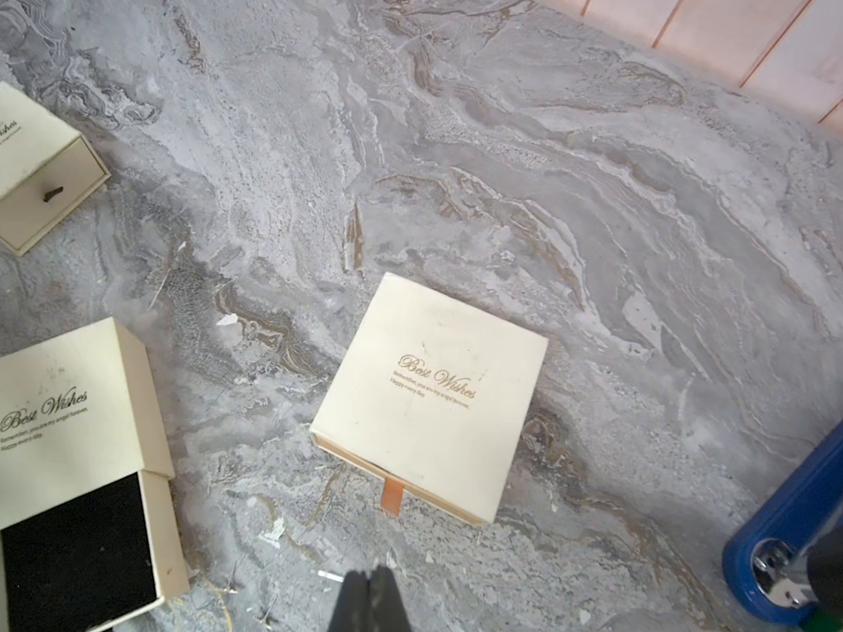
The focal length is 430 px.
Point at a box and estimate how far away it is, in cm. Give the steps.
Position in the image: (424, 406)
Endpoints: (386, 510), (472, 306)
Span in pixels = √((472 − 386)² + (510 − 306)²) = 221 px
Real span ≈ 10.6 cm
Distance from the camera = focal length × real span ÷ span in pixels = 430 × 10.6 ÷ 221 = 20.6 cm
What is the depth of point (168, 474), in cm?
22.6
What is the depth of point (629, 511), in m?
0.227
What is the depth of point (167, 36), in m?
0.367
